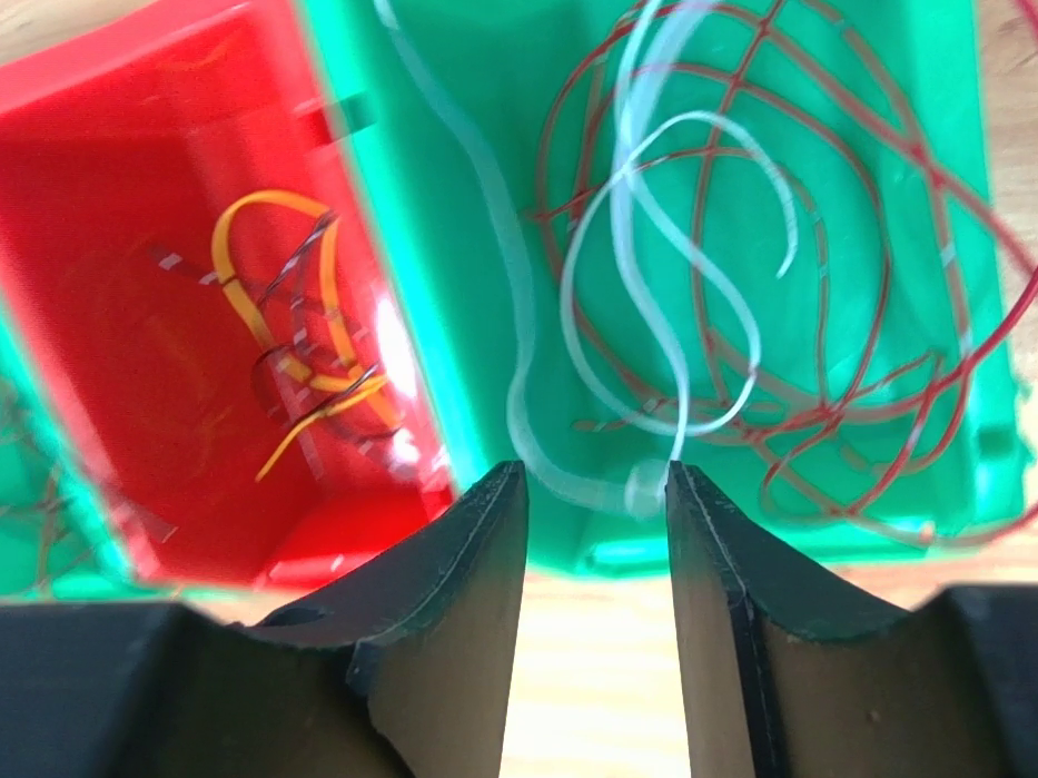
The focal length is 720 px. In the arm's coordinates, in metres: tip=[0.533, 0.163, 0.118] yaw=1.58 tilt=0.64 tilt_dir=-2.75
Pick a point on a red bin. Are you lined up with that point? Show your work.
Red bin: pixel (94, 252)
Where the gripper would land if lowered straight down: (669, 373)
Error right in the image ≈ -0.163 m
Error up in the image ≈ 0.040 m
Image right, in the arm's axes = (cos(yaw), sin(yaw)) = (cos(1.58), sin(1.58)) = (-0.009, 1.000)
Image up, in the arm's axes = (-sin(yaw), cos(yaw)) = (-1.000, -0.009)
Move = error right × image right + error up × image up = -0.163 × (-0.009, 1.000) + 0.040 × (-1.000, -0.009) = (-0.039, -0.163) m
New position = tip + move = (0.533, 0.163) + (-0.039, -0.163) = (0.494, 0.000) m
Length of the move = √((-0.039)² + (-0.163)²) = 0.168 m
Lined up (within 0.02 m)? 0.168 ≥ 0.02, so no
